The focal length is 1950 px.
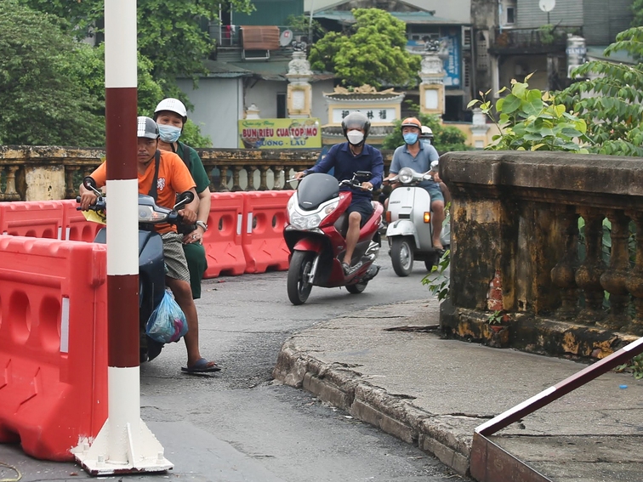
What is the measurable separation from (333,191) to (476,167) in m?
5.34

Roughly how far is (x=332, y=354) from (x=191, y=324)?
87 centimetres

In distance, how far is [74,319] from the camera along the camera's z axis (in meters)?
8.25

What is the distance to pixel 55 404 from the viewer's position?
8156 millimetres

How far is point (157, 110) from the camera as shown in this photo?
1247 cm

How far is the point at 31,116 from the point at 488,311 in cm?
4155

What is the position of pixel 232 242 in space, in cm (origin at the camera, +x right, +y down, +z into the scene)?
(-99, 2, 2177)

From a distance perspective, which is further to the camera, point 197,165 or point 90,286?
point 197,165

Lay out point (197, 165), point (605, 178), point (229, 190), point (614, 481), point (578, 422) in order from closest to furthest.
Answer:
point (614, 481)
point (578, 422)
point (605, 178)
point (197, 165)
point (229, 190)

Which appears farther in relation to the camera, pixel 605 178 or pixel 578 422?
pixel 605 178

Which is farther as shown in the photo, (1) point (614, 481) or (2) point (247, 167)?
(2) point (247, 167)

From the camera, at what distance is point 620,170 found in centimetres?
1006

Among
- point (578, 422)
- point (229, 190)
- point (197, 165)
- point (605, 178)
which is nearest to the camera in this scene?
point (578, 422)

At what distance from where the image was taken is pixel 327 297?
18.1 metres

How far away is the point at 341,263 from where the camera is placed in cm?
1719

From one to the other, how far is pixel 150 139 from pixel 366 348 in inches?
74.6

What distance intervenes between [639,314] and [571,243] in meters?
0.96

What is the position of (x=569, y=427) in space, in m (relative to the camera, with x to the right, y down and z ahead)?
(1.07, 0.80, 8.37)

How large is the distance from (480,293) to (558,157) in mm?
1285

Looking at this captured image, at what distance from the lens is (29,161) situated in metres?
22.7

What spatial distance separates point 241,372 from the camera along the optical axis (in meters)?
12.0

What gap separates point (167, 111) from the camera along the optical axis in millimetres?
12316

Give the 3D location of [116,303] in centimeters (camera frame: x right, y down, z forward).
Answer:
(-83, 25, 789)
